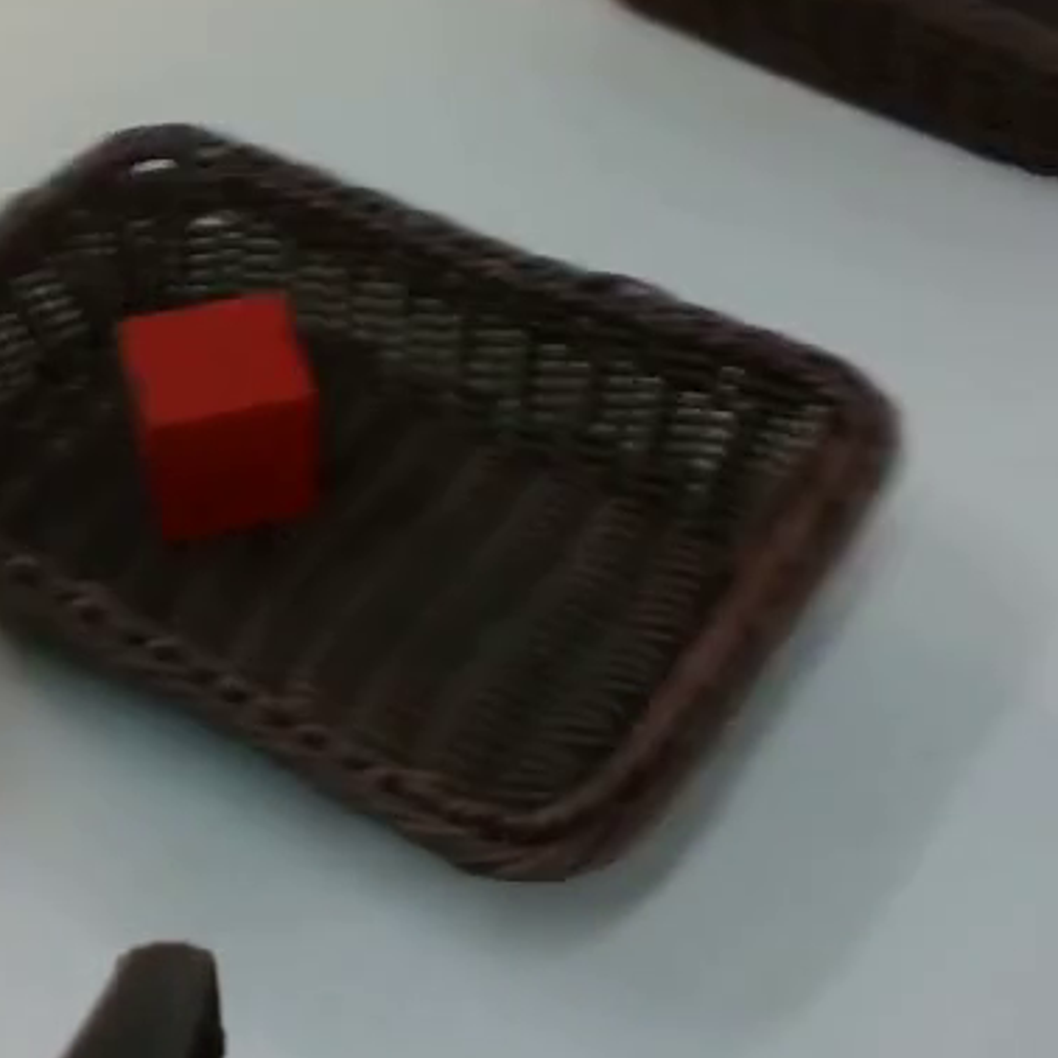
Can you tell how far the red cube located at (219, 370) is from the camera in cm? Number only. 49.7
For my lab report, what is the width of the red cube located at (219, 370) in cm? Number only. 5.2
